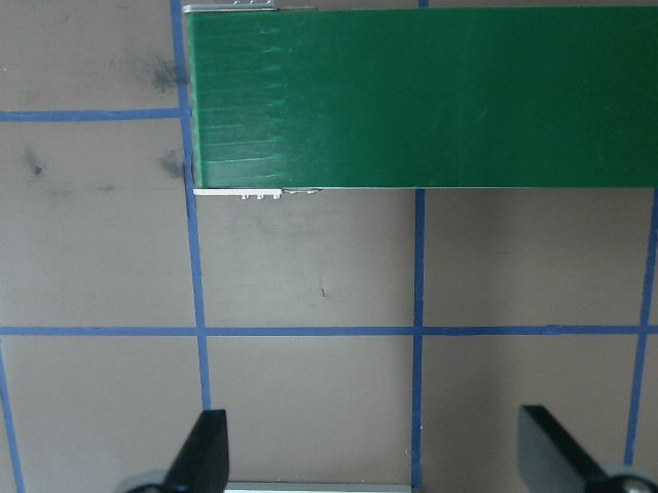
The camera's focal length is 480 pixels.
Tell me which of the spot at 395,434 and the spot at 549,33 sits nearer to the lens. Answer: the spot at 549,33
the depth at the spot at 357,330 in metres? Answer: 0.522m
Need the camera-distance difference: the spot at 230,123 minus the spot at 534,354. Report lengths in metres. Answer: -0.102m
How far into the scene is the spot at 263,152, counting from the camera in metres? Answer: 0.419m
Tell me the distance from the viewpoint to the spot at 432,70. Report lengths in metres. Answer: 0.402m
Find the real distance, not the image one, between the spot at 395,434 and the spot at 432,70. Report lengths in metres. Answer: 0.393m
